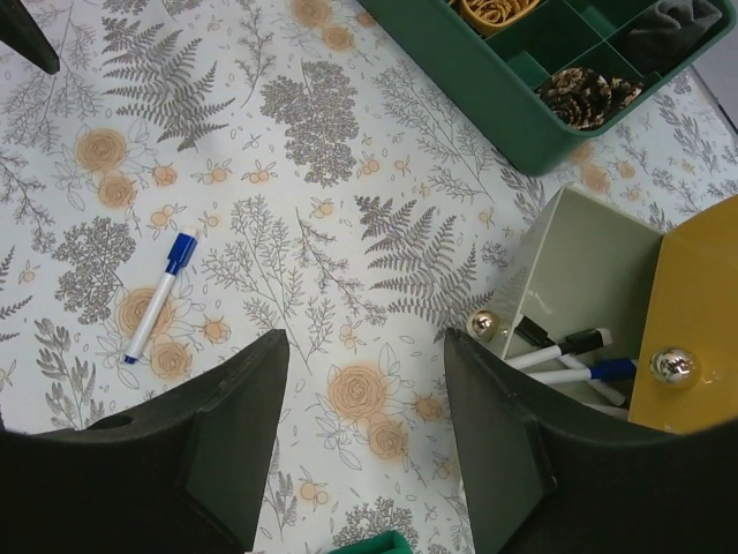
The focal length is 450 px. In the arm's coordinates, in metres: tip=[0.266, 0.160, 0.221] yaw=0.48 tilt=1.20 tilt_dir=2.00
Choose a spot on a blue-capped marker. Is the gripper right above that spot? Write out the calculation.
Blue-capped marker: at (186, 242)
Where the gripper would land: (328, 394)
Offset right in the image ≈ -0.115 m
Offset up in the image ≈ 0.111 m
Image right, in the arm's axes = (cos(yaw), sin(yaw)) = (cos(0.48), sin(0.48)) = (0.887, 0.462)
Image up, in the arm's axes = (-sin(yaw), cos(yaw)) = (-0.462, 0.887)
Move = offset right × image right + offset up × image up = -0.115 × (0.887, 0.462) + 0.111 × (-0.462, 0.887) = (-0.153, 0.045) m
Goal = tip + move = (0.266, 0.160) + (-0.153, 0.045) = (0.113, 0.205) m
Distance to move = √((-0.153)² + 0.045²) = 0.159 m
Lined up (within 0.02 m)? 0.159 ≥ 0.02, so no
